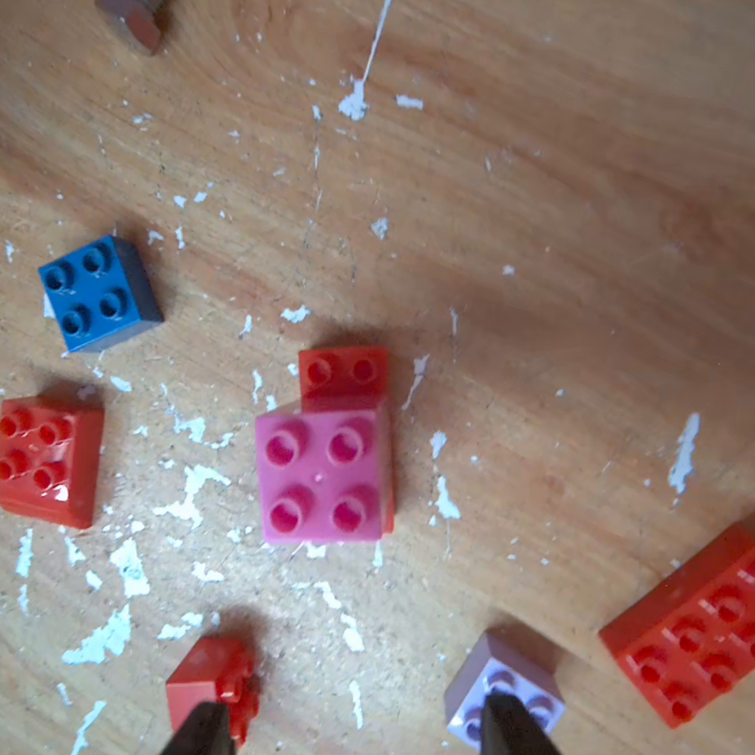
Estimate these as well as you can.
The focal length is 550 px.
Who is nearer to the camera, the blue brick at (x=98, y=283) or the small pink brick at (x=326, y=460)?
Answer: The small pink brick
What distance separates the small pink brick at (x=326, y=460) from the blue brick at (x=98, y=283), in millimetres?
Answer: 119 mm
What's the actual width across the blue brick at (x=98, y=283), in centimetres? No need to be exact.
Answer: 4 cm
